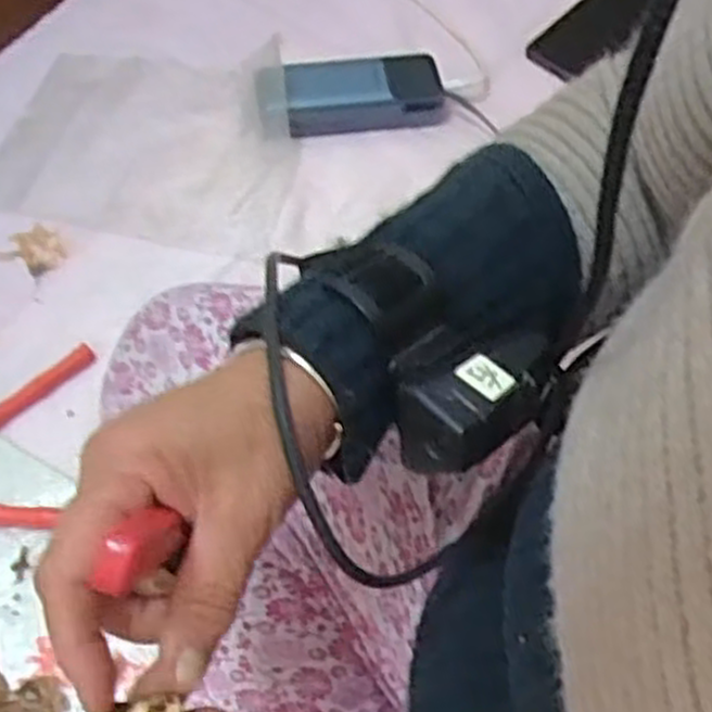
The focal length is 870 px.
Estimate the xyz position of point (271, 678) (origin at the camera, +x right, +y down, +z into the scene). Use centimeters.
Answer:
(-4.2, 16.3, 44.1)

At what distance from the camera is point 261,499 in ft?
0.916

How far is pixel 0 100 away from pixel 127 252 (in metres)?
0.225

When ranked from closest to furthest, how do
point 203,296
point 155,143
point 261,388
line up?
point 261,388 < point 203,296 < point 155,143

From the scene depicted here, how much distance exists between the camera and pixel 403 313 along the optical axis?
0.313 m

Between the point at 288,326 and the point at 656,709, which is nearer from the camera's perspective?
the point at 656,709

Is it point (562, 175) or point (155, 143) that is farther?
point (155, 143)

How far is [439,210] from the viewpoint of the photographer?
341 mm

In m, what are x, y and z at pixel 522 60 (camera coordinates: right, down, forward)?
(0.160, -0.284, 0.833)

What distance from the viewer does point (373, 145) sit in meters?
0.745

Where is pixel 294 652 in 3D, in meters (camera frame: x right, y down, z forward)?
(-0.031, 0.151, 0.445)

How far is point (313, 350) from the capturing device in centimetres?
30.0

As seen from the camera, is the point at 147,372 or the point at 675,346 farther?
the point at 147,372

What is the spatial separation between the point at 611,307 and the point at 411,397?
0.120 m

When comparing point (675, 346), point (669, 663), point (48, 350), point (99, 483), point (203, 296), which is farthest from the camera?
point (48, 350)

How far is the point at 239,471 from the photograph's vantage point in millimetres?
278

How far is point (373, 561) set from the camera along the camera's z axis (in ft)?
1.459

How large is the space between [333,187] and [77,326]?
231 millimetres

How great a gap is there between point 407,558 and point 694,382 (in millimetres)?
264

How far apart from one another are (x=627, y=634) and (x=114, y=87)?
27.17 inches

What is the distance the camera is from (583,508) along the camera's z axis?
25.3 cm

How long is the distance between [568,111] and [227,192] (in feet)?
1.268

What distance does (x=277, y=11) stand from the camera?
0.832 metres
